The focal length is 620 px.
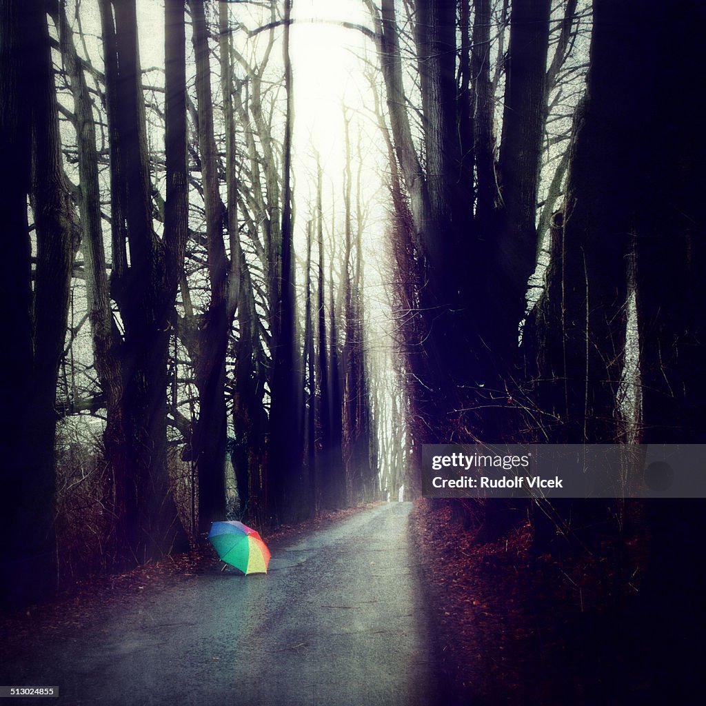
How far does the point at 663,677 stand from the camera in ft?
13.4

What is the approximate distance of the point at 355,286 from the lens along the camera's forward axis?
2719 centimetres

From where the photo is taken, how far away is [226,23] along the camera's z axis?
1541 centimetres

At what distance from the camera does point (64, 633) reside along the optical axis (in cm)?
646

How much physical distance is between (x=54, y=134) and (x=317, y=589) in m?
7.13

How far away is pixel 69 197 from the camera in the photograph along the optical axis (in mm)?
8539

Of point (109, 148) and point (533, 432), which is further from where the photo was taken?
point (109, 148)

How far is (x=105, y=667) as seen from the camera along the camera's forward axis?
525 centimetres

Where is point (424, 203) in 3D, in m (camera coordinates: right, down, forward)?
(1.35, -2.82, 11.63)

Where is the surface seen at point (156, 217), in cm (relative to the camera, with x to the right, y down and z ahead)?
(-433, -298, 1355)

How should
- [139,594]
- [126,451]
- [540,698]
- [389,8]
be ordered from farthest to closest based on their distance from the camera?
[389,8], [126,451], [139,594], [540,698]

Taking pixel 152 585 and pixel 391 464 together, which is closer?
pixel 152 585

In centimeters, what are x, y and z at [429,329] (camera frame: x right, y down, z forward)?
(150, -45, 1207)

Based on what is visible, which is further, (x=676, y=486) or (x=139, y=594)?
(x=139, y=594)

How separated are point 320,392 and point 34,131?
56.6 ft

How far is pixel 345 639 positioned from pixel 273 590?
2831 millimetres

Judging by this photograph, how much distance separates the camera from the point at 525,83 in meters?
9.59

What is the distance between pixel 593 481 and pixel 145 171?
8.86 meters

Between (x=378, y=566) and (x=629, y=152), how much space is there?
24.4 ft

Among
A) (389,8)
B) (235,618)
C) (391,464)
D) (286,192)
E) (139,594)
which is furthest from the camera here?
(391,464)

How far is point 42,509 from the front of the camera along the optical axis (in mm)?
7730

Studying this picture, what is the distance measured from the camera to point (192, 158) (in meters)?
15.4

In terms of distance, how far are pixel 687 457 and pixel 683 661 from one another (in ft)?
4.57
